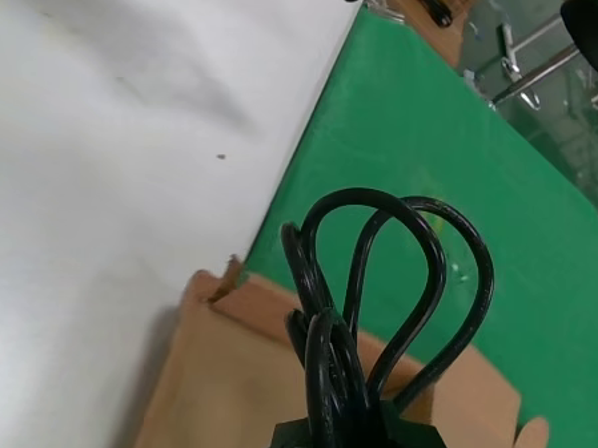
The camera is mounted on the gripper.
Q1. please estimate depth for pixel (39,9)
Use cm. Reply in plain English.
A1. The depth of pixel (39,9) is 40.1cm.

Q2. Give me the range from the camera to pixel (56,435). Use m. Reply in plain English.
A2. Pixel (56,435) sits 0.288m from the camera.

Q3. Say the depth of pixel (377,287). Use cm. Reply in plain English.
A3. Pixel (377,287) is at a depth of 48.1cm.

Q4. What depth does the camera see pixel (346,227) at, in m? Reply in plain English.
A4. Pixel (346,227) sits 0.488m from the camera.

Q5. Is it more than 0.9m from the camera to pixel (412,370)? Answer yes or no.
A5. no

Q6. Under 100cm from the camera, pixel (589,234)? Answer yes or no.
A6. yes

